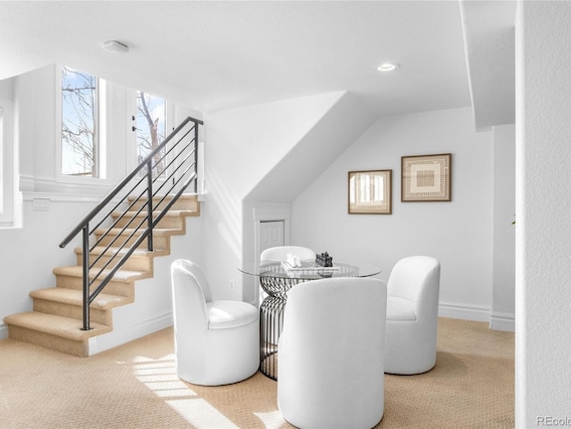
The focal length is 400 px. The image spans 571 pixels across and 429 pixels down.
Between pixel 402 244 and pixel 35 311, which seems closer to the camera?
pixel 35 311

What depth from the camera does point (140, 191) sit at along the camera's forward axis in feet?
17.3

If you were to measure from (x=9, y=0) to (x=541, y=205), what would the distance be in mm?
2617

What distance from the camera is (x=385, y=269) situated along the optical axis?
468 centimetres

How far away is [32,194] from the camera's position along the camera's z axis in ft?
12.6

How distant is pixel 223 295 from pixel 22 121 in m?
2.62

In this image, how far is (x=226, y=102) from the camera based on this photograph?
159 inches

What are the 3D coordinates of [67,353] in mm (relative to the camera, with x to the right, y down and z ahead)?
(-1721, 1101, 3142)

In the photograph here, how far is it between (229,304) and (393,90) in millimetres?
2390

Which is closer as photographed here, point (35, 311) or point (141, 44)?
point (141, 44)

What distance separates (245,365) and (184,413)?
541mm

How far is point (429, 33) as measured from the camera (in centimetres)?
250

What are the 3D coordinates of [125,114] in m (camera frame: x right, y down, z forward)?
(-2.05, -1.28, 5.09)

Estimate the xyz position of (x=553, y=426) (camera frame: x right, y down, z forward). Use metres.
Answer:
(0.86, 0.68, 1.30)

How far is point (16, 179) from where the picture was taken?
12.3ft

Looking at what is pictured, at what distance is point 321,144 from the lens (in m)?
4.29

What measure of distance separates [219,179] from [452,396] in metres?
3.01

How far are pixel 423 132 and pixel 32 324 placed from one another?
13.9 feet

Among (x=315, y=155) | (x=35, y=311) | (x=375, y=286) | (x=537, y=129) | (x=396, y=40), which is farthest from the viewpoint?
(x=315, y=155)

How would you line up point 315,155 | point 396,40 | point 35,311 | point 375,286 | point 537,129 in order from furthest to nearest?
point 315,155 > point 35,311 > point 396,40 > point 375,286 > point 537,129

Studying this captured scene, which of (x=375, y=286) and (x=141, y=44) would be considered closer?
(x=375, y=286)

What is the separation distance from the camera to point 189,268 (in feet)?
9.12

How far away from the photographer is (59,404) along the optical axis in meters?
2.33
